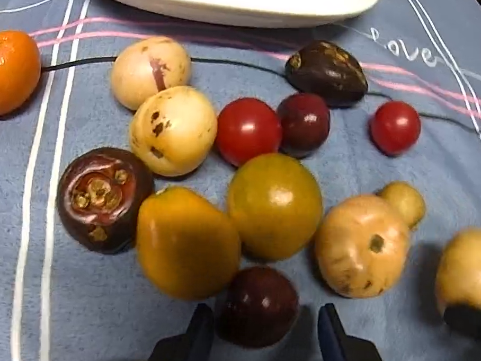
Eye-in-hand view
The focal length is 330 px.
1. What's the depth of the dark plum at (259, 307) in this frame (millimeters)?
The distance from the camera to the dark plum at (259, 307) is 111 millimeters.
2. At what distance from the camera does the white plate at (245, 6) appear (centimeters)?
The white plate at (245, 6) sits 13.8 centimeters from the camera.
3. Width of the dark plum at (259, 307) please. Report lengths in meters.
The dark plum at (259, 307) measures 0.027 meters across.
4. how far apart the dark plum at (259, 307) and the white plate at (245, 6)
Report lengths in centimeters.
Measured point to point, the dark plum at (259, 307) and the white plate at (245, 6) are 14.2 centimeters apart.
